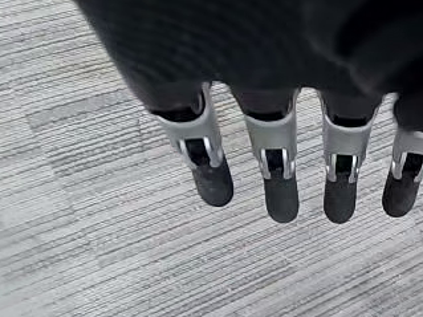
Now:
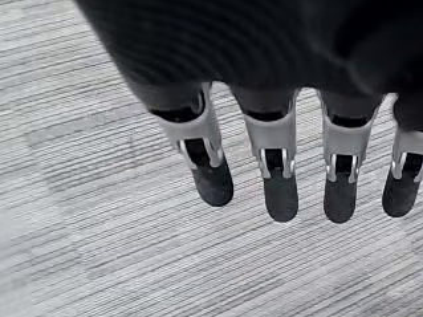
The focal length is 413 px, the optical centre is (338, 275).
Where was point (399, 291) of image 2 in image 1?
[409, 280]
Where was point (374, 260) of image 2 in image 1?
[385, 248]
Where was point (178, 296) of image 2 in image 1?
[190, 284]
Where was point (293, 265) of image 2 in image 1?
[304, 253]
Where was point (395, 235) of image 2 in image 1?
[404, 224]
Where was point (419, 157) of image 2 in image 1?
on the gripper
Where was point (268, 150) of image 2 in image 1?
on the gripper
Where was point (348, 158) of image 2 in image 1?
on the gripper
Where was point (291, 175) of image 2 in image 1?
on the gripper
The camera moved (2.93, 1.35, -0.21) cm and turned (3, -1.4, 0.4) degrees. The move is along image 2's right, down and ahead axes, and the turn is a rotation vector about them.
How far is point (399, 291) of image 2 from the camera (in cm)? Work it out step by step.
Same point in image 1: (409, 280)
Lens distortion: small
With the camera's turn undone = (409, 280) rotated by (-3, 1.4, -0.4) degrees = (420, 301)
Parallax in x = 420 − 399 = 21 px
Pixels from centre = 420 − 338 = 82 px
Depth = (focal length × move right − pixels from centre × move ahead) ÷ parallax = (413 × 2.93 − 82 × (-0.21)) ÷ 21 = (1210.09 − (-17.22)) ÷ 21 = 1227.31 ÷ 21 = 58.4 cm
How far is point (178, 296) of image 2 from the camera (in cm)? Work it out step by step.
Same point in image 1: (190, 284)
Lens distortion: small
With the camera's turn undone = (190, 284) rotated by (-3, 1.4, -0.4) degrees = (201, 307)
Parallax in x = 201 − 178 = 23 px
Pixels from centre = 201 − 338 = -137 px
Depth = (focal length × move right − pixels from centre × move ahead) ÷ parallax = (413 × 2.93 − (-137) × (-0.21)) ÷ 23 = (1210.09 − 28.77) ÷ 23 = 1181.32 ÷ 23 = 51.4 cm
